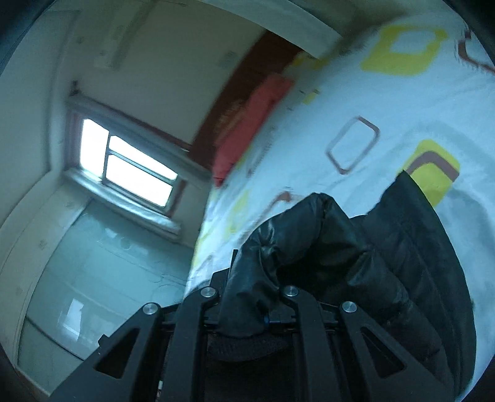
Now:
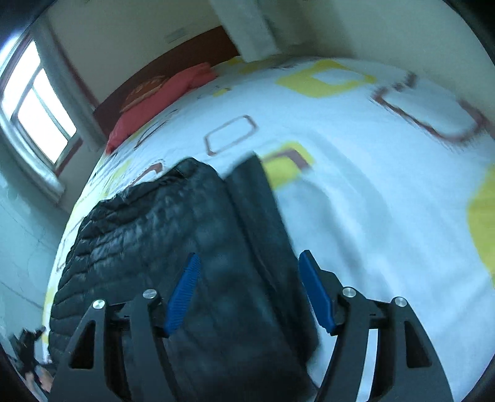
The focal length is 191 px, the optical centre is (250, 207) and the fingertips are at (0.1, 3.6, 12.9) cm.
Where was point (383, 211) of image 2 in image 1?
out of view
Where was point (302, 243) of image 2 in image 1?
[467, 268]
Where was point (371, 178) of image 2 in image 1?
out of view
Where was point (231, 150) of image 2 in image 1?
[365, 163]
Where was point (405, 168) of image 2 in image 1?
out of view
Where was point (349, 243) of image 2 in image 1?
out of view
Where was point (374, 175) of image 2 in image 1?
out of view
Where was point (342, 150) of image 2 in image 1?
[477, 142]
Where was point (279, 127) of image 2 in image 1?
[399, 124]
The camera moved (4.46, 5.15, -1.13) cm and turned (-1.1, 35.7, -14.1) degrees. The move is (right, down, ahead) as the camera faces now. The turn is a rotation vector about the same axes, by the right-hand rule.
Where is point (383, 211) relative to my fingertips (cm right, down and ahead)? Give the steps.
Match in image 1: out of view, so can't triangulate
Estimated depth ≈ 15.4 cm
Right of the camera ≈ 13.0 cm
Down from the camera ≈ 0.4 cm
From the fingertips = (right, down, depth) − fingertips = (13.0, 0.4, 15.4) − (0.1, 3.6, 12.9) = (12.9, -3.2, 2.5) cm
Would closing now pinch that exact spot? no
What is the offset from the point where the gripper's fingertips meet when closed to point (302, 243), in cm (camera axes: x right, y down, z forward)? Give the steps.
Match in image 1: (467, 268)
Lens distortion: too large to triangulate
Estimated depth ≈ 17.4 cm
Right of the camera ≈ 4.9 cm
Down from the camera ≈ 3.4 cm
From the fingertips = (right, down, depth) − fingertips = (4.9, 3.4, 17.4) − (0.1, 3.6, 12.9) = (4.8, -0.2, 4.5) cm
Would closing now pinch that exact spot? no
